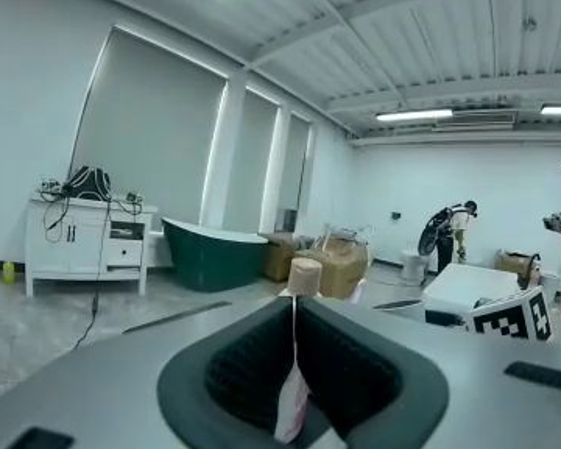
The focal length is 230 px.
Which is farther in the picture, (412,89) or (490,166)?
(490,166)

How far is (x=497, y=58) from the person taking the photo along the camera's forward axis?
5.838 ft

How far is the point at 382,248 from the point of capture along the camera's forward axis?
5.063 metres

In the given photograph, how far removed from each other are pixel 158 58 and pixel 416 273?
17.864 feet

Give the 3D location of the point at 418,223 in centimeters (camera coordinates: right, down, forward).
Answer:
(288.0, 5.8, 451.3)

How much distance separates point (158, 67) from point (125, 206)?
1.852m

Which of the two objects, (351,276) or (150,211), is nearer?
(150,211)

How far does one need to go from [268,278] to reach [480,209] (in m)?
4.108

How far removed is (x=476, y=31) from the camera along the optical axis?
154.6cm

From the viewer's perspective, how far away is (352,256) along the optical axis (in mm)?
2920

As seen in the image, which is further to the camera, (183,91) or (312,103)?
(312,103)

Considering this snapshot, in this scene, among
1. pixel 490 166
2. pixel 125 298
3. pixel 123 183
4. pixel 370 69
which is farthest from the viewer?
pixel 490 166

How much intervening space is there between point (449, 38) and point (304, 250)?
329.3 centimetres

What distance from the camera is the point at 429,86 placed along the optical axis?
285.7cm

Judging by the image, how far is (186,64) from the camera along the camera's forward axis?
8.637 ft

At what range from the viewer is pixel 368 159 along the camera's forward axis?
5.135m

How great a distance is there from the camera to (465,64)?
2.149 metres

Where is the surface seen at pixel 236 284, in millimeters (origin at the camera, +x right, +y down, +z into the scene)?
(-554, 758, 2956)

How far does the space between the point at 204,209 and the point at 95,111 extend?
1.910 metres

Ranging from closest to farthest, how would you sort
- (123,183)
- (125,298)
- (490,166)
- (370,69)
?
(125,298), (123,183), (370,69), (490,166)

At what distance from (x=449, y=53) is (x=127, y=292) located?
4.677 m

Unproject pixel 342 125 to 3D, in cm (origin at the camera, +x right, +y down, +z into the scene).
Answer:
(136.4, -217.3, 477.7)

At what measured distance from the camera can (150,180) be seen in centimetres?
278.5
